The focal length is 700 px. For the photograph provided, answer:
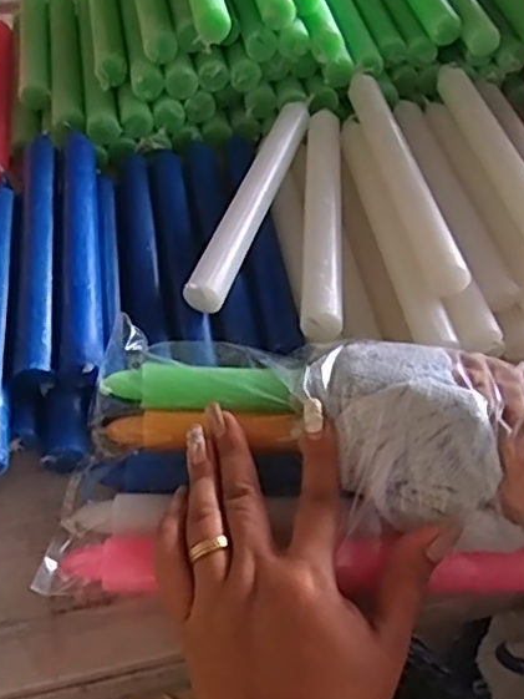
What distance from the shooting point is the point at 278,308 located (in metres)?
0.40

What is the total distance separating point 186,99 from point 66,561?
1.083 feet

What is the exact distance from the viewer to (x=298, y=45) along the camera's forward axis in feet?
1.59

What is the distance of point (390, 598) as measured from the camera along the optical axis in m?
0.29

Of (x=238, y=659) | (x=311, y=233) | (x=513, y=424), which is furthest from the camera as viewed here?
(x=311, y=233)

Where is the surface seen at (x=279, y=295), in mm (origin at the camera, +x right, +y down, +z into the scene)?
(10, -31, 403)

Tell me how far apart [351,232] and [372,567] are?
0.22 m

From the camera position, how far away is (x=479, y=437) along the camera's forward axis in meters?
0.30

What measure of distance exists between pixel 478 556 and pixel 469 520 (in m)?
0.02

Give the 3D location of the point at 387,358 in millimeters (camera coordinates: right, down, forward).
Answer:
(60, 4, 335)

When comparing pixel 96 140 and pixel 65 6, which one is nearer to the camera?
pixel 96 140

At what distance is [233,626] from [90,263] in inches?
8.41

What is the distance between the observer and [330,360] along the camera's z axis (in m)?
0.34

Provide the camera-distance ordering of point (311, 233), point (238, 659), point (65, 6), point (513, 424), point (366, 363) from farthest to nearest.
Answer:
1. point (65, 6)
2. point (311, 233)
3. point (366, 363)
4. point (513, 424)
5. point (238, 659)

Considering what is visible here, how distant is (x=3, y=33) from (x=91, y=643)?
510 mm

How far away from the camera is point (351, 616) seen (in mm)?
278

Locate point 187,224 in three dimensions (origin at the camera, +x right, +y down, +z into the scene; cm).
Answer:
(-4.8, -8.1, 44.8)

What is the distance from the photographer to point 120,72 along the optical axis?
49.3 centimetres

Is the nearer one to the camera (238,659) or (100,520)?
(238,659)

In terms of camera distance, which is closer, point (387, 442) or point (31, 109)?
point (387, 442)

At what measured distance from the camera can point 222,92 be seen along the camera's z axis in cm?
51.6

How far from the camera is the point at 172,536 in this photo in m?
0.30

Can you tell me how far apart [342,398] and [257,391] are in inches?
1.70
